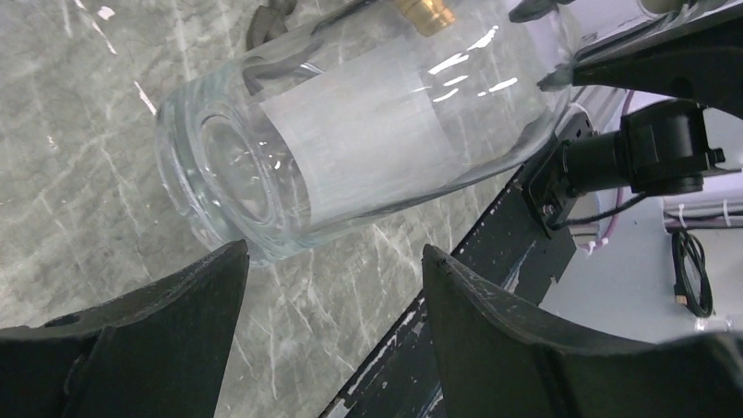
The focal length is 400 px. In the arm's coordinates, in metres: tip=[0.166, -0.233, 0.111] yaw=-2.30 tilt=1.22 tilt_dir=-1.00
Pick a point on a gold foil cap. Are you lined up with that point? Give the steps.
Gold foil cap: pixel (421, 2)
Going straight down, the gripper lands at: (236, 268)
Gap right in the image: about 0.006 m
Gap up in the image: about 0.086 m
Image right, in the arm's axes = (cos(yaw), sin(yaw)) = (cos(-2.30), sin(-2.30)) = (-0.666, -0.746)
Image up, in the arm's axes = (-sin(yaw), cos(yaw)) = (0.746, -0.666)
Move = gap right * image right + gap up * image up = 0.006 * (-0.666, -0.746) + 0.086 * (0.746, -0.666) = (0.060, -0.062) m
Goal = tip + move = (0.166, -0.233) + (0.060, -0.062) = (0.226, -0.295) m
Length of the move = sqrt(0.060^2 + (-0.062)^2) = 0.086 m
Lined up (within 0.02 m)? 0.086 >= 0.02, so no
